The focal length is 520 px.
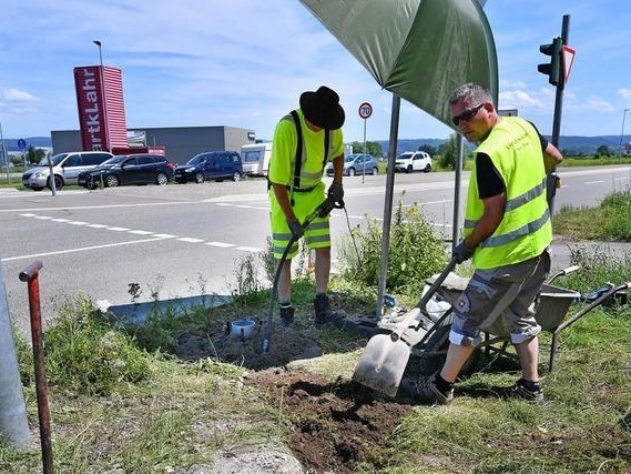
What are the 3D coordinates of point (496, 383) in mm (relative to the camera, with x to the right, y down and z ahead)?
(1238, 1002, 3557)

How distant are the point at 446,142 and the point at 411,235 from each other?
39.3m

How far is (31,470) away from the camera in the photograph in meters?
2.42

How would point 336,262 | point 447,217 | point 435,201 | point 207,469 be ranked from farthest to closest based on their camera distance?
point 435,201 → point 447,217 → point 336,262 → point 207,469

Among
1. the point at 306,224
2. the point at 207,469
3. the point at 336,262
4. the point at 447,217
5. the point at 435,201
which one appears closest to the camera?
the point at 207,469

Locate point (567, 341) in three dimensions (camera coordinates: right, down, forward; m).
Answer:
(2.05, 0.85, 4.24)

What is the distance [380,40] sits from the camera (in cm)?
350

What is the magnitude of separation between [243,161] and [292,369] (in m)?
28.7

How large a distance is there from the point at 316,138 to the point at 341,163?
516 mm

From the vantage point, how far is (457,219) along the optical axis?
5.32m

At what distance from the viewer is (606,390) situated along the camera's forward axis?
343 cm

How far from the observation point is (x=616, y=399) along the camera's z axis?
3.28 m

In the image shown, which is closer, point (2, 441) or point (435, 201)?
point (2, 441)

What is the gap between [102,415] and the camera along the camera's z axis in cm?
292

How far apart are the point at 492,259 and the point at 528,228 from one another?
0.86 feet

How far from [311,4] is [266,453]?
2.77 meters

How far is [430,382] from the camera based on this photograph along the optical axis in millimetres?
3266

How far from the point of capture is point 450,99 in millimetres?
2959

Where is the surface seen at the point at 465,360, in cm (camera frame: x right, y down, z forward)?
(91, 75, 316)

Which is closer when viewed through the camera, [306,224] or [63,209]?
[306,224]

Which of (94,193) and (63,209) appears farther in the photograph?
(94,193)

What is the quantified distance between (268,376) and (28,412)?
1.46 meters

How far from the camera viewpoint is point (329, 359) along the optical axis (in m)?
3.90
